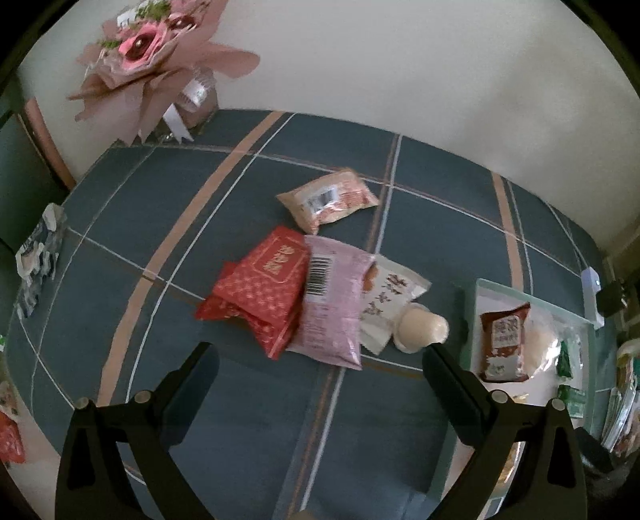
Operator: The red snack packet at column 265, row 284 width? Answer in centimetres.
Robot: 5.5 centimetres
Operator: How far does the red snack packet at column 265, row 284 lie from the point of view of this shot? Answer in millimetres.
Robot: 189 millimetres
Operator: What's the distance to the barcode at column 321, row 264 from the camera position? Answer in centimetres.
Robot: 19.8 centimetres
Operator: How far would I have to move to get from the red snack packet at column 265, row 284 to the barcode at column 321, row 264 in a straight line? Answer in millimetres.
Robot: 47 millimetres
